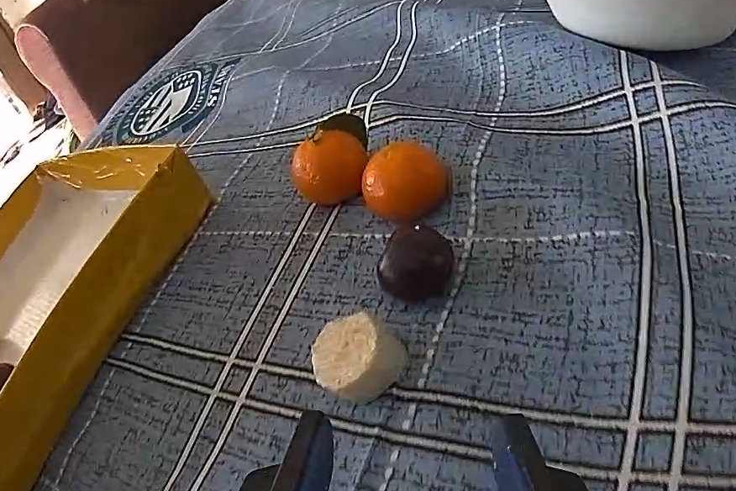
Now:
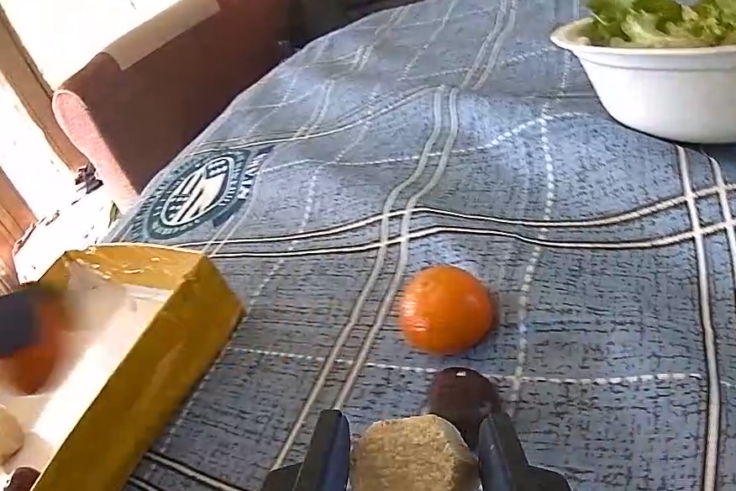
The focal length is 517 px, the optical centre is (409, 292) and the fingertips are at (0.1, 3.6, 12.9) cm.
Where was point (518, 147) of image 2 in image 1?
[473, 51]
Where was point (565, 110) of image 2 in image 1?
[518, 19]
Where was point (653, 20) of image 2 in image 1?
out of view
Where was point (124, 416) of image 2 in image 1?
[97, 306]
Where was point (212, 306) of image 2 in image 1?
[183, 196]
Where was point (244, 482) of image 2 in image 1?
[217, 346]
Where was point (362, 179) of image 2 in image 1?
[327, 80]
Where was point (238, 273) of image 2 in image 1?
[208, 169]
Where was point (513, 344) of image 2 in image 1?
[465, 210]
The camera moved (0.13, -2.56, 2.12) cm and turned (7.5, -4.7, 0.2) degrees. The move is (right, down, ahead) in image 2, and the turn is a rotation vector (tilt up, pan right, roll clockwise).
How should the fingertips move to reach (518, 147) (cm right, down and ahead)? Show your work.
In image 1: (473, 51)
Lens distortion: too large to triangulate
Depth ≈ 27.0 cm
Right of the camera ≈ 6.0 cm
Down from the camera ≈ -7.9 cm
From the fingertips = (right, down, depth) − fingertips = (6.0, -7.9, 27.0) − (0.1, 3.6, 12.9) = (5.9, -11.5, 14.1) cm
If I closed now, would that point be between the fingertips? no
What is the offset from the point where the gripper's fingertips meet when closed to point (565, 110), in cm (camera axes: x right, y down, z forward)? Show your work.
In image 1: (518, 19)
Lens distortion: too large to triangulate
Depth ≈ 25.8 cm
Right of the camera ≈ 8.4 cm
Down from the camera ≈ -9.8 cm
From the fingertips = (right, down, depth) − fingertips = (8.4, -9.8, 25.8) − (0.1, 3.6, 12.9) = (8.3, -13.4, 12.9) cm
If I closed now, would that point be between the fingertips? no
